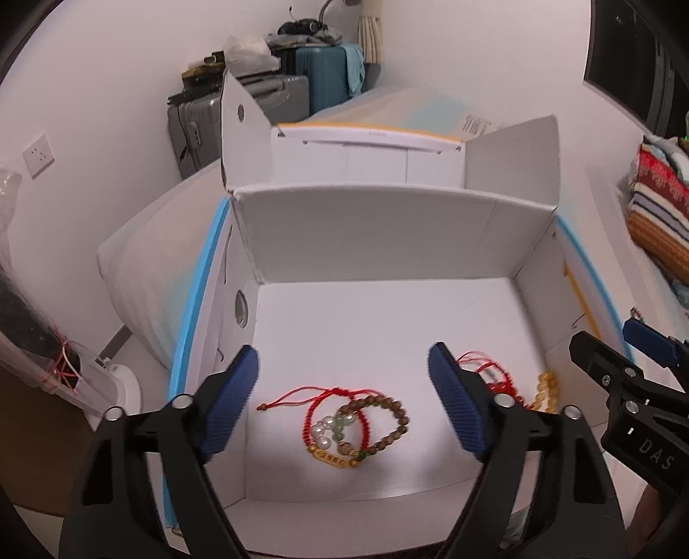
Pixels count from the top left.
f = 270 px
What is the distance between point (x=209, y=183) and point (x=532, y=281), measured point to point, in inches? 20.6
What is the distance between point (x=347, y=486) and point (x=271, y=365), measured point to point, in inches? 5.1
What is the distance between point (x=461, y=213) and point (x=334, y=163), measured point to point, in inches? 9.8
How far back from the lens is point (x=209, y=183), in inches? 15.9
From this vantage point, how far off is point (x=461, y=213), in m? 0.223
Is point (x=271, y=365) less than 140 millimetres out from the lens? No
